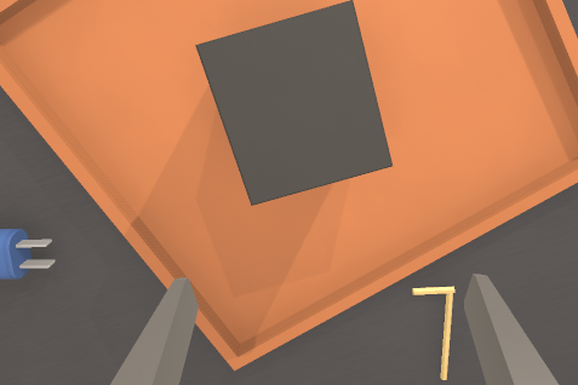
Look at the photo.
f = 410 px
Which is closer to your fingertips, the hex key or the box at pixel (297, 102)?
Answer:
the box
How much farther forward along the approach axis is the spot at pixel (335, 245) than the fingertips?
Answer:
around 8.8 cm
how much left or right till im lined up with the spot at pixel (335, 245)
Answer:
right 0.5 cm
